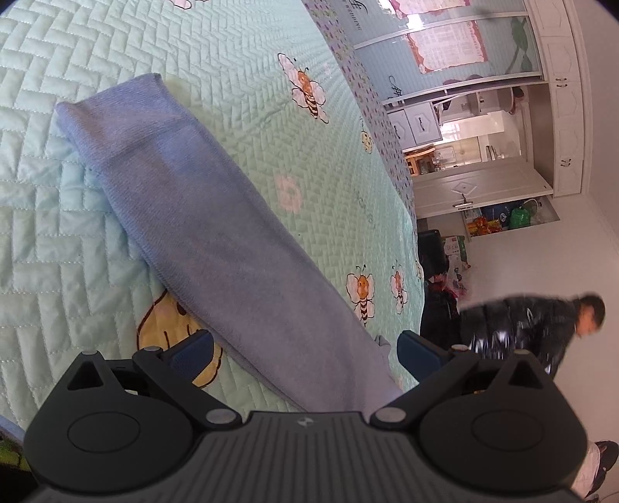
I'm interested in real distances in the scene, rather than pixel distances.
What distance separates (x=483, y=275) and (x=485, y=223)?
709 mm

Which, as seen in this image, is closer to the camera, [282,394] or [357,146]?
[282,394]

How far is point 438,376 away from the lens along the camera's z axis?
0.078m

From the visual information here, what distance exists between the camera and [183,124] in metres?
0.183

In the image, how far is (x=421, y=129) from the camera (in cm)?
222.7

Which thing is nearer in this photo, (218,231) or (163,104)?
(163,104)

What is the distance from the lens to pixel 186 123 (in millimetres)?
186

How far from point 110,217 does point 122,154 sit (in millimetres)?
39

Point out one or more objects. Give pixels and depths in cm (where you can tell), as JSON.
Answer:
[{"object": "dark jacket", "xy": [530, 325]}, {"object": "long blue-grey garment", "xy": [217, 217], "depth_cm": 21.8}, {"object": "green quilted bedspread", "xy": [77, 240], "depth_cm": 12.7}]

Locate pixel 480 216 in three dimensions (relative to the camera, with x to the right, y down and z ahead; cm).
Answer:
(184.8, -48.0, 260.1)

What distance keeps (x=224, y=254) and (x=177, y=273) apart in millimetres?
49

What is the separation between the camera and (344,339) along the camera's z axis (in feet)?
1.197

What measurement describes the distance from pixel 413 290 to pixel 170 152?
3.170 ft

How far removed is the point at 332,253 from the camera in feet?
1.402

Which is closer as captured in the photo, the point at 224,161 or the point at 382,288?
the point at 224,161

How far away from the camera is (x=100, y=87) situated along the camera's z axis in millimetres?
138

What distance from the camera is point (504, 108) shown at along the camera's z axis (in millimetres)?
2041

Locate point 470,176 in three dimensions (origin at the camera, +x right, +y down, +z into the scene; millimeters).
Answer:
(1921, -993, 2832)
